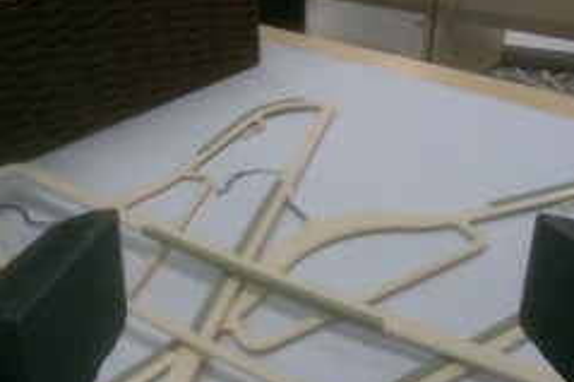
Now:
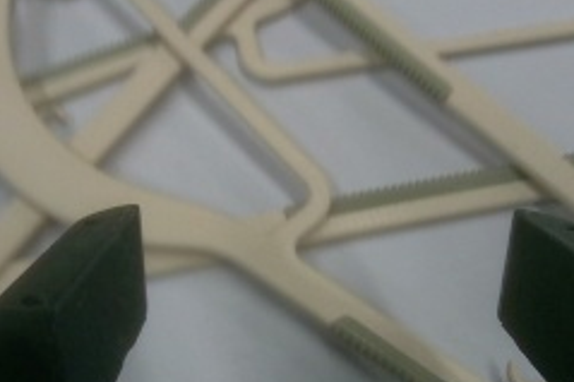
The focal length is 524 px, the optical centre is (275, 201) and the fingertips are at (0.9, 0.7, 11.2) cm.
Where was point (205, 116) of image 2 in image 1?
out of view
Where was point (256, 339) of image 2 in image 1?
out of view
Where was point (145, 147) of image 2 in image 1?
out of view
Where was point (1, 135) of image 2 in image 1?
out of view
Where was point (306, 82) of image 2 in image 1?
[287, 345]
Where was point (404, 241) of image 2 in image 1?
out of view
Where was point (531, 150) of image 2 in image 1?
[448, 342]
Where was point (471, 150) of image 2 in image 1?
[411, 355]
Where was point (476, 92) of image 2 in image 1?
[399, 317]
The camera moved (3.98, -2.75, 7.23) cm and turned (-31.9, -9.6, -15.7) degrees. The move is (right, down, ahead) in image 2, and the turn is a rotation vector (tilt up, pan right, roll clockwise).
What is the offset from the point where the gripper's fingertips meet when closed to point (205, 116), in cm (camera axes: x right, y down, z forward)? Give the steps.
In image 1: out of view, so can't triangulate
Depth ≈ 17.0 cm
Right of the camera = (x - centre x) × depth / focal length = (205 - 275) × 17.0 / 524 = -2.3 cm
Down from the camera = (y - centre y) × depth / focal length = (116 - 201) × 17.0 / 524 = -2.8 cm
Offset = (right, down, depth) - fingertips = (-2.3, -2.8, 17.0) - (0.9, 0.7, 11.2) = (-3.2, -3.5, 5.8) cm
Between the fingers? no
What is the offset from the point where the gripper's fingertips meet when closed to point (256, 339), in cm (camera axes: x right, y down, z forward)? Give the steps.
In image 1: out of view, so can't triangulate
Depth ≈ 14.1 cm
Right of the camera = (x - centre x) × depth / focal length = (256 - 275) × 14.1 / 524 = -0.5 cm
Down from the camera = (y - centre y) × depth / focal length = (339 - 201) × 14.1 / 524 = 3.7 cm
Offset = (right, down, depth) - fingertips = (-0.5, 3.7, 14.1) - (0.9, 0.7, 11.2) = (-1.4, 3.0, 2.9) cm
Between the fingers? no
